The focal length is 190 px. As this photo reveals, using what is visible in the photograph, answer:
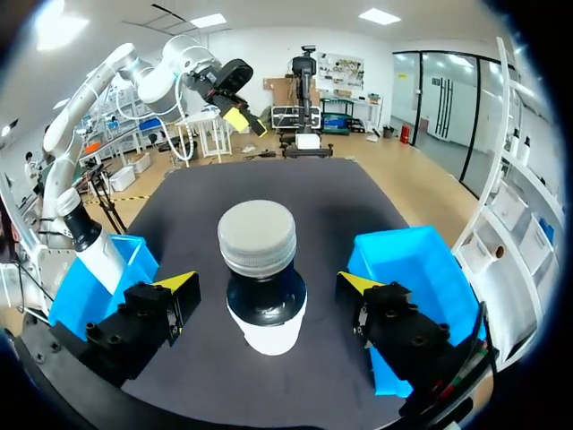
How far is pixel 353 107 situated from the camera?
3555mm

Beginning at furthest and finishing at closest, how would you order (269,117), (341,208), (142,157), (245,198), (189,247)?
1. (269,117)
2. (142,157)
3. (245,198)
4. (341,208)
5. (189,247)

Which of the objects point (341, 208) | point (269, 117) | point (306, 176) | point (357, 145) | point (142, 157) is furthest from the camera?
point (269, 117)

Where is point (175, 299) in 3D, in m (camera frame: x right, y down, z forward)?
(-0.048, 0.043, 0.074)

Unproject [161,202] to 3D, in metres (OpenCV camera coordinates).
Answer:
(-0.324, -0.022, 0.466)

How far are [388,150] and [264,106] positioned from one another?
8.755 feet

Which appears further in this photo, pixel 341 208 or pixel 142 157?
pixel 142 157

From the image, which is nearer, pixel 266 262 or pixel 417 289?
pixel 266 262

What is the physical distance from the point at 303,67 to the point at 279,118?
1510mm

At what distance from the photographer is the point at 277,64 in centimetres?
312.1

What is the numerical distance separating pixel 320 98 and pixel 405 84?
219.6cm

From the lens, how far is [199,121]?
1.833m

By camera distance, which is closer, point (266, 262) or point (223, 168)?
point (266, 262)

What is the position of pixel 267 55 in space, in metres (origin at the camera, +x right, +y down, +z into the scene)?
(-0.189, -3.246, 2.987)

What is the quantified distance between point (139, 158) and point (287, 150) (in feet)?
7.942

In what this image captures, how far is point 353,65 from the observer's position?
307.7 cm

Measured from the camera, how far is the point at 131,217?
5.201ft

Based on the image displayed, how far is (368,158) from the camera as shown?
2523mm

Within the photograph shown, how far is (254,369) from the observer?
170mm

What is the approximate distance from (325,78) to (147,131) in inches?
162.91

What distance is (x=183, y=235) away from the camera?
1.194ft

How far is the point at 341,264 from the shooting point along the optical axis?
0.974ft

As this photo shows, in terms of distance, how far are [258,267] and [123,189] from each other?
2.953 meters
